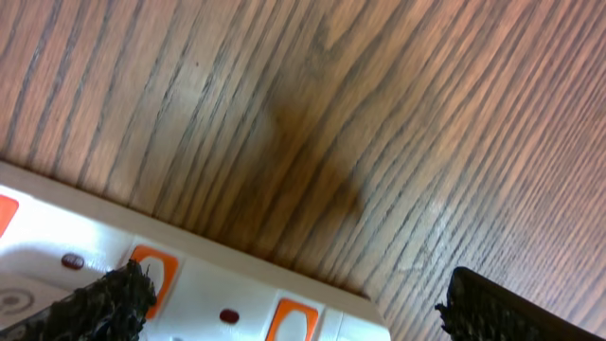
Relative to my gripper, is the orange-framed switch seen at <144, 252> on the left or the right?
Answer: left
